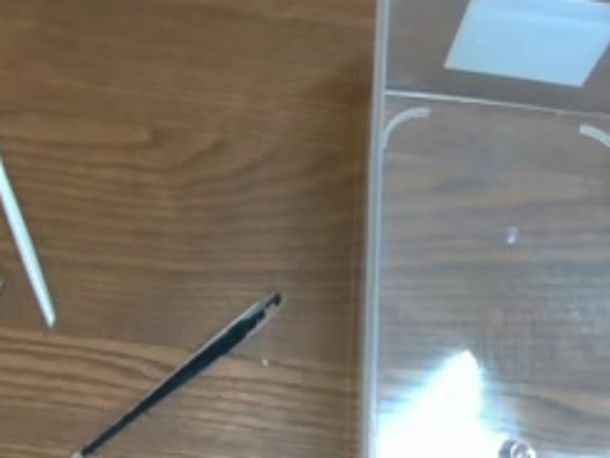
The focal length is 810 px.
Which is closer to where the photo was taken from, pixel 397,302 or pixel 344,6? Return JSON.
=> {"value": "pixel 397,302"}
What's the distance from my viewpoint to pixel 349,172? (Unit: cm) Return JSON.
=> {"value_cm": 44.7}
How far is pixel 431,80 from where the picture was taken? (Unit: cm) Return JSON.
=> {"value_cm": 46.3}
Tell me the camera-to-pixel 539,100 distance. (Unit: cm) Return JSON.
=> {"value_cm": 47.1}
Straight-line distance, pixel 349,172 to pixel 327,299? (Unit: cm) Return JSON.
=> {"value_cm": 7.6}
